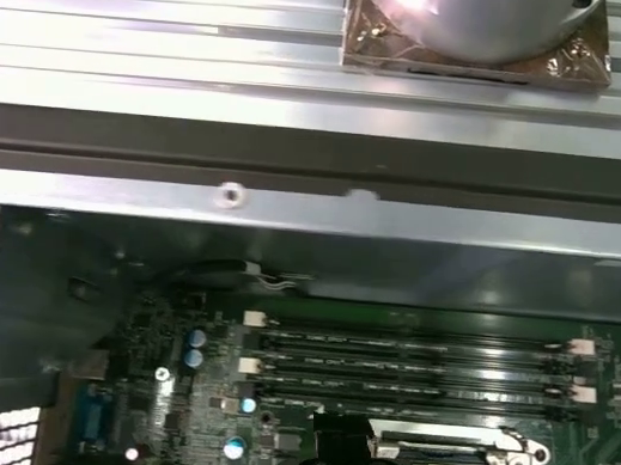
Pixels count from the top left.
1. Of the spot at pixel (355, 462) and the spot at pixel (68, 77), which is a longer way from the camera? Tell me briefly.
the spot at pixel (68, 77)
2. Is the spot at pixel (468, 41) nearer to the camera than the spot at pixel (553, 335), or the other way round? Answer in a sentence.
It looks like the spot at pixel (553, 335) is nearer.
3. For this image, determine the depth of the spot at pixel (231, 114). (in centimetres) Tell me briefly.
27.5 cm, roughly.
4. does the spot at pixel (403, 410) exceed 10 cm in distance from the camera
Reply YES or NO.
YES.
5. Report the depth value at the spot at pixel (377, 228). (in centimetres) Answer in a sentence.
The depth is 8.4 cm.
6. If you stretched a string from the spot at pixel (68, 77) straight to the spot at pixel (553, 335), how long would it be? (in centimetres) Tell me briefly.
Best guess: 29.8 cm.
